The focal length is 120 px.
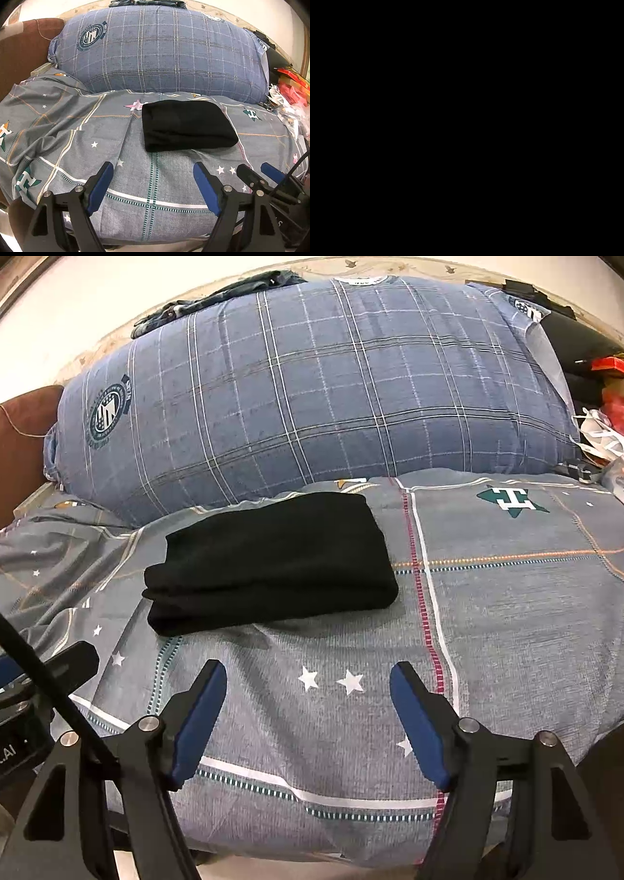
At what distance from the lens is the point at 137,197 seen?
18.1cm

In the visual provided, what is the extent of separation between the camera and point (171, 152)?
0.25m

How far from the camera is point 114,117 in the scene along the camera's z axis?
13.19 inches

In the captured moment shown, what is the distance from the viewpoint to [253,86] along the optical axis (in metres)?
0.51

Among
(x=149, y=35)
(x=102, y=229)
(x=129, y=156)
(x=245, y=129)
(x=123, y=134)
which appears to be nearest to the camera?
(x=102, y=229)

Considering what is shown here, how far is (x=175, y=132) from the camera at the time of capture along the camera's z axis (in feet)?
0.73

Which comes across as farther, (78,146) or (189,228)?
(78,146)

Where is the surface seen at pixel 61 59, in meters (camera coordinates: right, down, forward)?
(-0.467, -0.338, 0.411)

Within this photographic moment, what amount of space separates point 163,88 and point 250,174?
481 mm

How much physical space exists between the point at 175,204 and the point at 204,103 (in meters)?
0.24

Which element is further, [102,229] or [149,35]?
[149,35]

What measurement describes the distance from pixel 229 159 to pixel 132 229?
0.790 ft

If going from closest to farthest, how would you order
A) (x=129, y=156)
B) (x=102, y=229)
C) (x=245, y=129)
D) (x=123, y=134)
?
(x=102, y=229) → (x=129, y=156) → (x=123, y=134) → (x=245, y=129)

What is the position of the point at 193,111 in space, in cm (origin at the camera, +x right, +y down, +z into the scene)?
(8.3, -3.2, 25.8)

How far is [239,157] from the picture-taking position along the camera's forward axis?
0.777 feet

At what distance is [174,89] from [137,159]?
0.39 meters

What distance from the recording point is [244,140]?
0.28 metres

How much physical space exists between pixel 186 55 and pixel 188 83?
0.13m

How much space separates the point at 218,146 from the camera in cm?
23.8

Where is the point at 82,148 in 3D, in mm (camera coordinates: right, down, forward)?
(-164, 50, 241)

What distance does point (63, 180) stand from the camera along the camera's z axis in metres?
0.17

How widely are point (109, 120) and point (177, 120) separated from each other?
18.8 centimetres

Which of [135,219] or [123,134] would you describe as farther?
[123,134]
